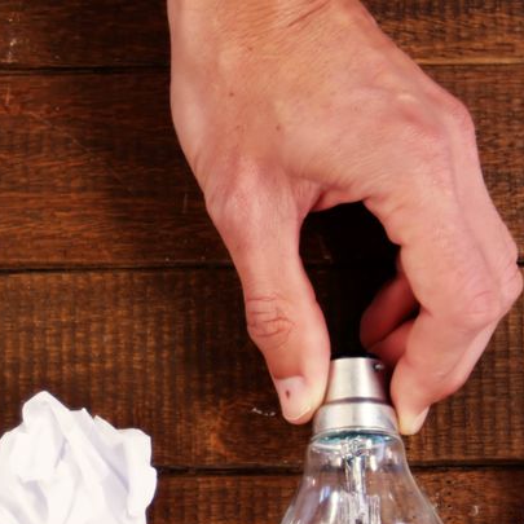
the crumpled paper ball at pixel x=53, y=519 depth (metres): 0.47
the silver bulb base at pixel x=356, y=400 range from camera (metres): 0.45
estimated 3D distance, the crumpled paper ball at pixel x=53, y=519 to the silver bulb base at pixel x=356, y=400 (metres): 0.11
